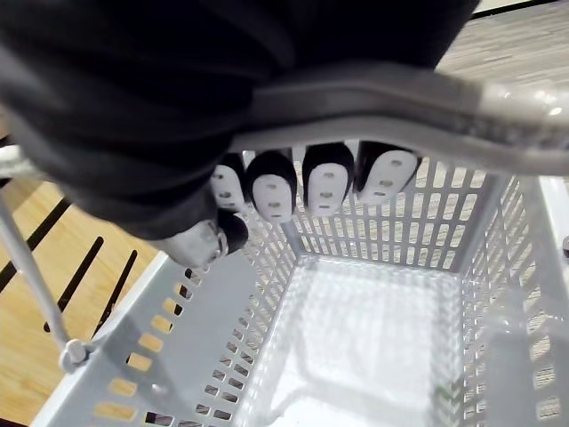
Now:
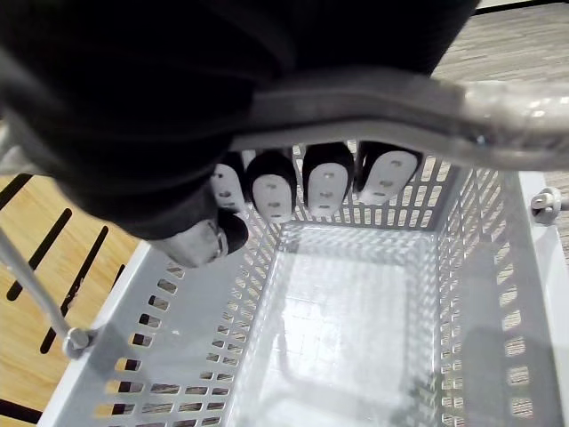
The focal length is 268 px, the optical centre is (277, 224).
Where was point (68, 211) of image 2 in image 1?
[99, 240]
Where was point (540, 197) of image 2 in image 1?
out of view
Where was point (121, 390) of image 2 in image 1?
out of view
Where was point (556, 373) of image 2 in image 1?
out of view
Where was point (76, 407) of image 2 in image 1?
out of view
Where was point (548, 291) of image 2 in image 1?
out of view
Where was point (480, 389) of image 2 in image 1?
out of view
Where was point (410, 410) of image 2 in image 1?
out of view
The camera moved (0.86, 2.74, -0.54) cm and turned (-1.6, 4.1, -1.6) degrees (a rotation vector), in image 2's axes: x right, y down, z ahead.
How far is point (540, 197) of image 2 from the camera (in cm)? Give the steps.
Same point in image 1: out of view, so can't triangulate
Estimated depth ≈ 13.1 cm
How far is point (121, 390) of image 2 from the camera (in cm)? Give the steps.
Same point in image 1: out of view, so can't triangulate
Estimated depth ≈ 16.7 cm
